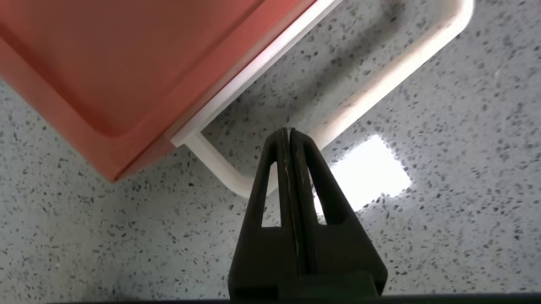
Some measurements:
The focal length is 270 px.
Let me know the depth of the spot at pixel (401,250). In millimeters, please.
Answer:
I'd say 194 millimeters.
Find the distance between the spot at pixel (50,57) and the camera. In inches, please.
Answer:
4.0 inches, roughly.
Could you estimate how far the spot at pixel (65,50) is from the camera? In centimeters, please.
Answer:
It's roughly 10.1 centimeters from the lens.
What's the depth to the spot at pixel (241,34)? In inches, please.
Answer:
About 3.7 inches.
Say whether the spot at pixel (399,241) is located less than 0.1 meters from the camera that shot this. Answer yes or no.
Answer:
No
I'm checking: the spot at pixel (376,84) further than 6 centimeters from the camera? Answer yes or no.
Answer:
Yes
